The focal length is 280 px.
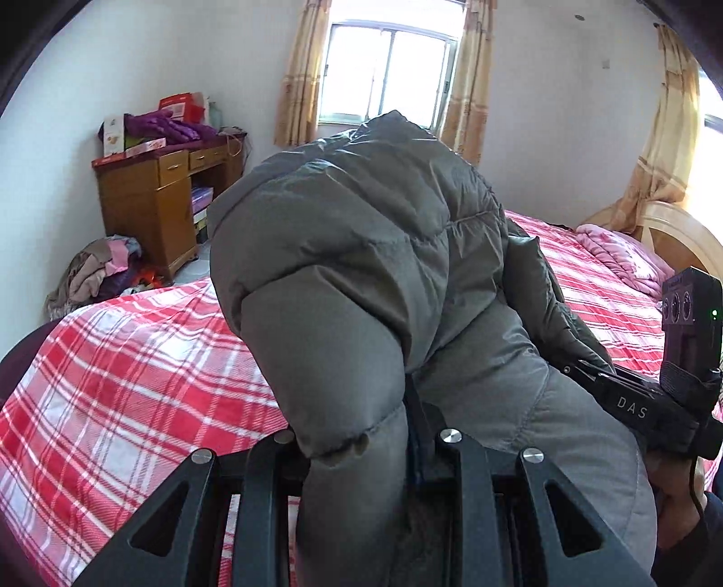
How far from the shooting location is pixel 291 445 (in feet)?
0.23

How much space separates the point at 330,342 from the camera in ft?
0.23

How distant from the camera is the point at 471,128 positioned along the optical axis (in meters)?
1.64

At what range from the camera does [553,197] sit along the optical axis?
6.278 feet

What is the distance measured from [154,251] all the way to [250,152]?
1217mm

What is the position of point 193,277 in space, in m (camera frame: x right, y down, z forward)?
(-0.981, -0.193, 1.363)

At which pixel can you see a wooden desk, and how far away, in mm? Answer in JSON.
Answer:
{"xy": [154, 199], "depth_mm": 992}

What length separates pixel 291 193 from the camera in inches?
3.10

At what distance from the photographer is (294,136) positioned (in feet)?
5.66

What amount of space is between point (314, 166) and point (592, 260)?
4.456 ft

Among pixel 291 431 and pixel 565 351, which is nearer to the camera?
pixel 291 431

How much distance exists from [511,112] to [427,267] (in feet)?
8.07

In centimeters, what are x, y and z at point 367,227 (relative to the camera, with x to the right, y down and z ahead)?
(0.1, -2.6, 8.2)

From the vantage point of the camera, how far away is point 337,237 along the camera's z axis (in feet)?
0.26

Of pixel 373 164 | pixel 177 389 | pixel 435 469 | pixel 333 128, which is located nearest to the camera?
pixel 435 469

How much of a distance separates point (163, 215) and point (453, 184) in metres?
1.53

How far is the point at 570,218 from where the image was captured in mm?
1970

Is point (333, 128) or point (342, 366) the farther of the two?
point (333, 128)

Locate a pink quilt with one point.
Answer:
(619,258)
